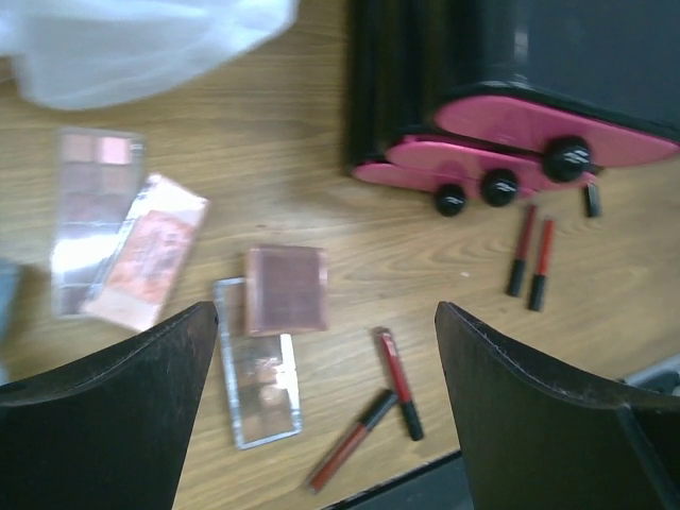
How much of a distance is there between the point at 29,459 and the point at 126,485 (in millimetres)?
33

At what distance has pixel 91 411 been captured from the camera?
7.7 centimetres

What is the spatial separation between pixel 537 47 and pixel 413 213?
0.196 meters

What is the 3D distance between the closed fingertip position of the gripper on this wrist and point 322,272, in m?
0.193

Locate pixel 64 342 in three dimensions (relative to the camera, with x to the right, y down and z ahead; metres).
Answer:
(-0.189, 0.056, 0.279)

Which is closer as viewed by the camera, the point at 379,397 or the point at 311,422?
the point at 311,422

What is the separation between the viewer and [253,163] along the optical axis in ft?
1.102

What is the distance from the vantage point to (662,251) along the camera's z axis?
0.533 metres

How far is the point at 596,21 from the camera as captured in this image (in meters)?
0.227

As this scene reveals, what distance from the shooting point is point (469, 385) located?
0.369 feet

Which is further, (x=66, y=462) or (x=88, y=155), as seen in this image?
(x=88, y=155)

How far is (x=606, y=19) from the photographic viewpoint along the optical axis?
0.231 m

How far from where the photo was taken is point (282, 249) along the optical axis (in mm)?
319

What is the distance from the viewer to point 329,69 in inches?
14.44

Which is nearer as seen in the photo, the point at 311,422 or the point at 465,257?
the point at 311,422

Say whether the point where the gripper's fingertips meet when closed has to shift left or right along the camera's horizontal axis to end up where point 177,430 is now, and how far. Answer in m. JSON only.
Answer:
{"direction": "left", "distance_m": 0.040}

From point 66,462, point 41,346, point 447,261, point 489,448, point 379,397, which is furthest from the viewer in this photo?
point 447,261

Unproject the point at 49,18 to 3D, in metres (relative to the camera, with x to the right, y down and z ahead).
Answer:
(-0.066, -0.055, 0.093)

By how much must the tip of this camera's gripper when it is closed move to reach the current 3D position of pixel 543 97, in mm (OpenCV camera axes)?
(109, -102, 62)

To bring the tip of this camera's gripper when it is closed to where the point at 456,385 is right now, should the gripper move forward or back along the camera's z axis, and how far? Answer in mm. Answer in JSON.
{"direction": "back", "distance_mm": 25}

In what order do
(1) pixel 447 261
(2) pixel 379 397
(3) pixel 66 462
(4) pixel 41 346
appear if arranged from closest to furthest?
1. (3) pixel 66 462
2. (4) pixel 41 346
3. (2) pixel 379 397
4. (1) pixel 447 261

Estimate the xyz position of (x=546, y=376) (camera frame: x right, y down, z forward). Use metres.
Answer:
(0.040, 0.023, 0.081)

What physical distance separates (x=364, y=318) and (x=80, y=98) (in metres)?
0.276

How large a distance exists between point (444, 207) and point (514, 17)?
0.170 m

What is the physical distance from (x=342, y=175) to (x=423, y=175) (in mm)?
72

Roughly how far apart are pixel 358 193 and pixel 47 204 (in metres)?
0.234

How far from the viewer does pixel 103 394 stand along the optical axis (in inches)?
3.17
